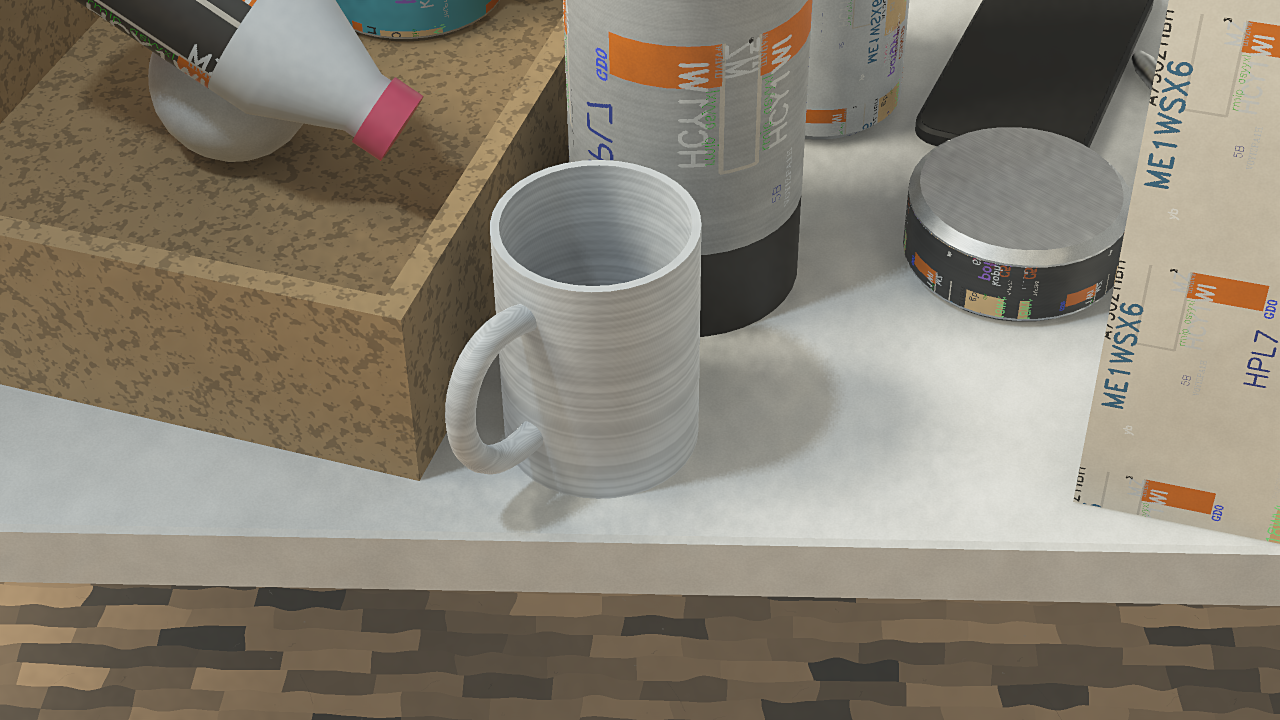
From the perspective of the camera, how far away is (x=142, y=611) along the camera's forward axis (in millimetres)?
1819

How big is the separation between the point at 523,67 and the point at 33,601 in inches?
43.17

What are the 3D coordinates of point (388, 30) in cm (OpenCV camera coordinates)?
(-11.1, -14.6, 91.5)

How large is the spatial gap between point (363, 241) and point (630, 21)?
0.179 m

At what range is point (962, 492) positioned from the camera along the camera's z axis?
718 millimetres

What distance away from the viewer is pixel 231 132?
82.1 cm

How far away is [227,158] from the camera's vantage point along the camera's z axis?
0.838 m

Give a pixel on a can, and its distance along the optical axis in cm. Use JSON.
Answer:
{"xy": [1015, 224], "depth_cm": 77.1}

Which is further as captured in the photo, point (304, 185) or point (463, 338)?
point (304, 185)

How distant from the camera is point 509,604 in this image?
5.975ft

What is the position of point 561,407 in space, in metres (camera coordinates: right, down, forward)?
(-0.026, 0.016, 0.690)

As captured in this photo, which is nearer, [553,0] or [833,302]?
[833,302]

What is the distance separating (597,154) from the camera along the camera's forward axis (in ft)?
2.423

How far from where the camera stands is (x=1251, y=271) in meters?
0.628

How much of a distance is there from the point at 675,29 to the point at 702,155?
0.174ft

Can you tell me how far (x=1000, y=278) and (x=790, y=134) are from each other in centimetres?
9.8

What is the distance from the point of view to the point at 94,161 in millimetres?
859
